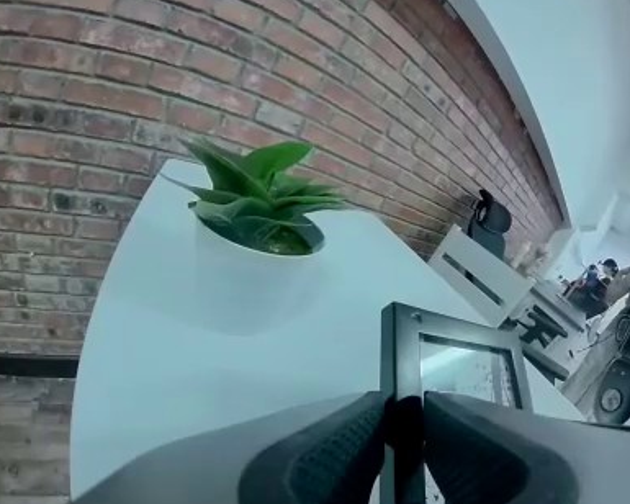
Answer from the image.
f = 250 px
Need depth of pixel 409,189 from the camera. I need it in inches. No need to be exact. The camera is 33 in from pixel 409,189.
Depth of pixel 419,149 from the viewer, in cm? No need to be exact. Roughly 77 cm.
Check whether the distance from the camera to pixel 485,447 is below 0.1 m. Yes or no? yes
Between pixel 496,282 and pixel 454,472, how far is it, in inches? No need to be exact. About 31 in, straight-line.
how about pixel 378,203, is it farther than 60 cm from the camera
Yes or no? yes
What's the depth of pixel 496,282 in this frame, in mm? It's about 650 mm away.
